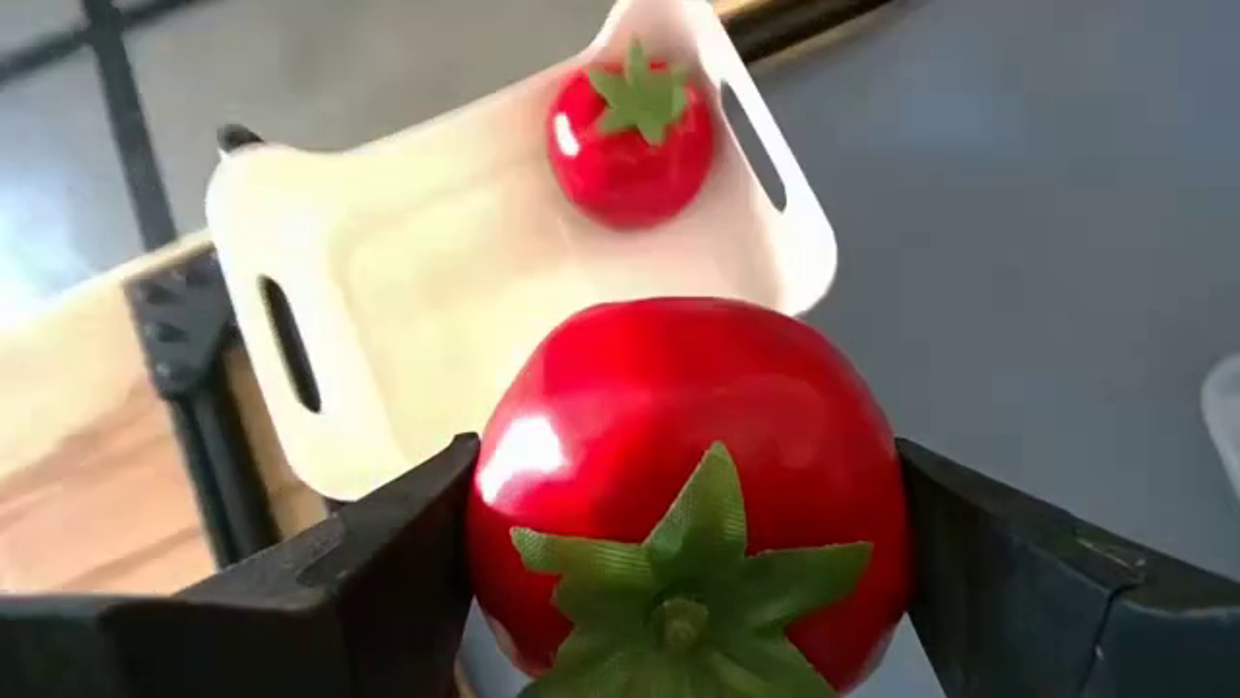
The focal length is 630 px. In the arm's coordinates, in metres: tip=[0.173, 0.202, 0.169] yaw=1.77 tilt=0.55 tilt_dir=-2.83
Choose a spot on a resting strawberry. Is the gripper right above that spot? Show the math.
Resting strawberry: pixel (628, 136)
Where the gripper would land: (683, 465)
Error right in the image ≈ -0.015 m
Error up in the image ≈ 0.127 m
Image right, in the arm's axes = (cos(yaw), sin(yaw)) = (cos(1.77), sin(1.77)) = (-0.198, 0.980)
Image up, in the arm's axes = (-sin(yaw), cos(yaw)) = (-0.980, -0.198)
Move = error right × image right + error up × image up = -0.015 × (-0.198, 0.980) + 0.127 × (-0.980, -0.198) = (-0.121, -0.040) m
New position = tip + move = (0.173, 0.202) + (-0.121, -0.040) = (0.052, 0.162) m
Distance to move = √((-0.121)² + (-0.040)²) = 0.127 m
Lined up (within 0.02 m)? 0.127 ≥ 0.02, so no
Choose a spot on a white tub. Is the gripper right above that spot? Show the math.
White tub: pixel (446, 291)
Where the gripper would land: (683, 465)
Error right in the image ≈ -0.104 m
Error up in the image ≈ 0.084 m
Image right, in the arm's axes = (cos(yaw), sin(yaw)) = (cos(1.77), sin(1.77)) = (-0.198, 0.980)
Image up, in the arm's axes = (-sin(yaw), cos(yaw)) = (-0.980, -0.198)
Move = error right × image right + error up × image up = -0.104 × (-0.198, 0.980) + 0.084 × (-0.980, -0.198) = (-0.062, -0.119) m
New position = tip + move = (0.173, 0.202) + (-0.062, -0.119) = (0.111, 0.083) m
Distance to move = √((-0.062)² + (-0.119)²) = 0.134 m
Lined up (within 0.02 m)? 0.134 ≥ 0.02, so no
